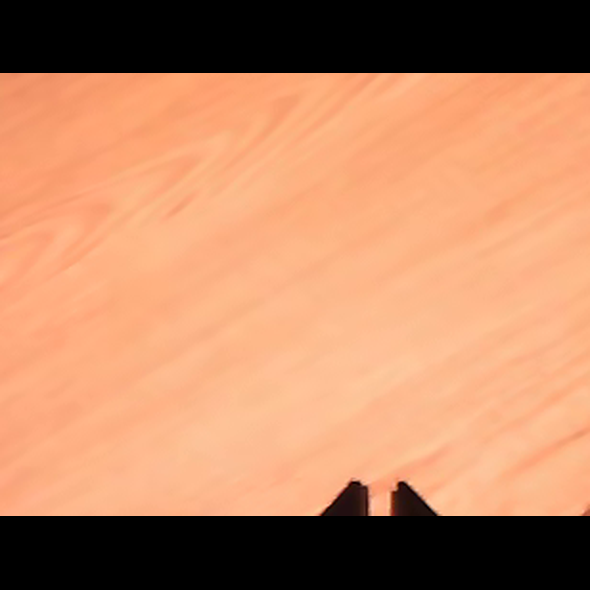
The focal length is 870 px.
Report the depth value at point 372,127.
32 cm
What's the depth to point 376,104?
32 cm
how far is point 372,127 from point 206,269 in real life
8 cm
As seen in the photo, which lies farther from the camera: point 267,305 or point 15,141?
Point 15,141
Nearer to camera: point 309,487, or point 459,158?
Point 309,487
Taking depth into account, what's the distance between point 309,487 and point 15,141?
26 cm
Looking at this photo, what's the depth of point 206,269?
31 cm
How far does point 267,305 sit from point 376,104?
9 cm
